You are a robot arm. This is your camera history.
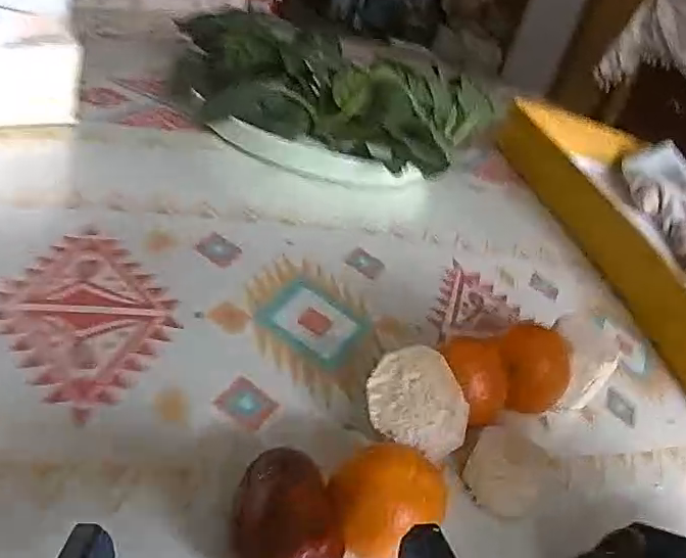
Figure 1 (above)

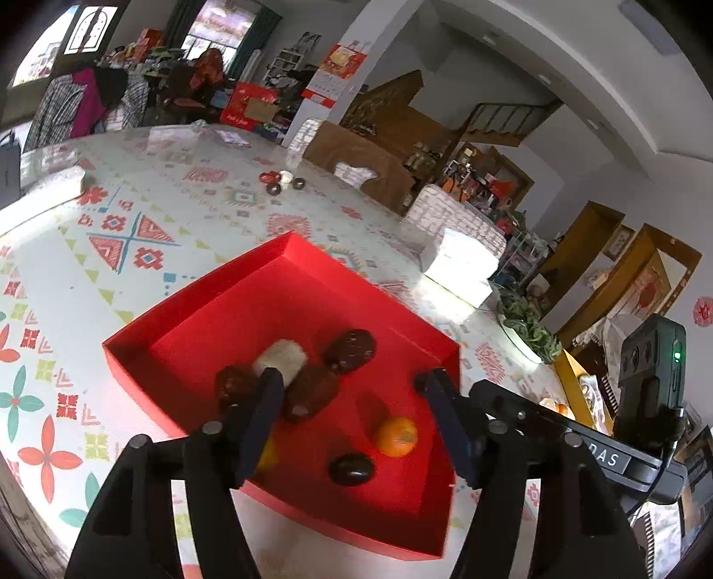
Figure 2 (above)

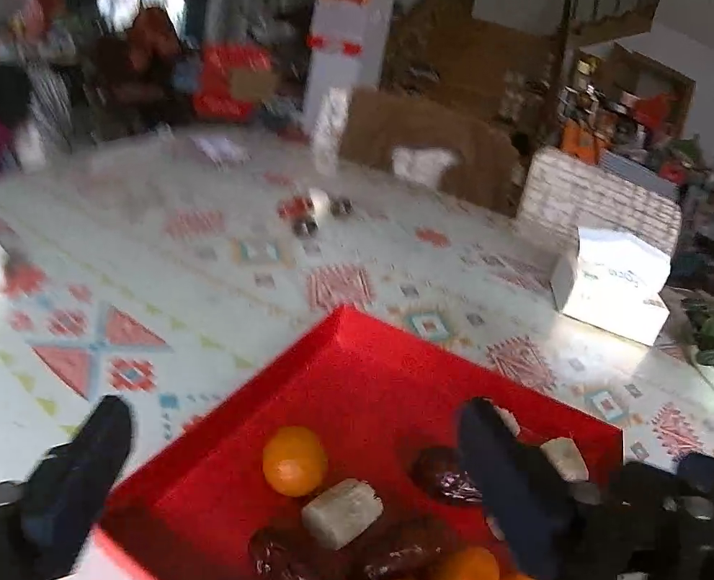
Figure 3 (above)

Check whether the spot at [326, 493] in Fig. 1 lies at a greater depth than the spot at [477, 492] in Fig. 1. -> no
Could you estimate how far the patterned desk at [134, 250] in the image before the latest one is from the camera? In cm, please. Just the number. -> 19.5
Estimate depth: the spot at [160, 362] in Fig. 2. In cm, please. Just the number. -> 14.5
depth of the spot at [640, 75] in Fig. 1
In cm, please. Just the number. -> 160.7
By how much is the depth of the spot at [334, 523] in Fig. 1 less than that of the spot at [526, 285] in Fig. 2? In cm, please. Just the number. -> 328.5
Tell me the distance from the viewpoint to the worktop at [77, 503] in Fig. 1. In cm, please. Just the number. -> 15.9
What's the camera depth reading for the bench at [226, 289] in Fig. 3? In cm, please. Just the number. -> 36.8
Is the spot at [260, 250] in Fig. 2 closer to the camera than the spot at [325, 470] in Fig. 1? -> no
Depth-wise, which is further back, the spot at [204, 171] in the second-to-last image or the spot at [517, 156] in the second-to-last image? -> spot at [517, 156] in the second-to-last image
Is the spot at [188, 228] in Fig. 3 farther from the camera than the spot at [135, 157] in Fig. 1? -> yes
